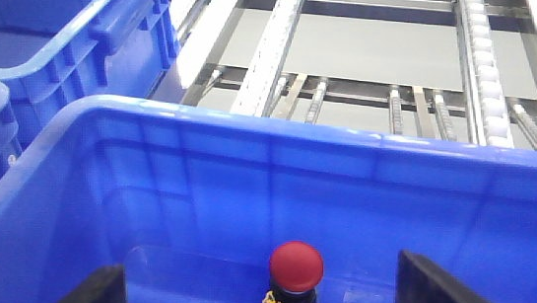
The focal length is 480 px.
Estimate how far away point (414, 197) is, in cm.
31.8
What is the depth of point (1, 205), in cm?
26.9
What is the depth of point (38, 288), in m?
0.311
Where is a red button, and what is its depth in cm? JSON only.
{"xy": [297, 266], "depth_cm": 33.1}
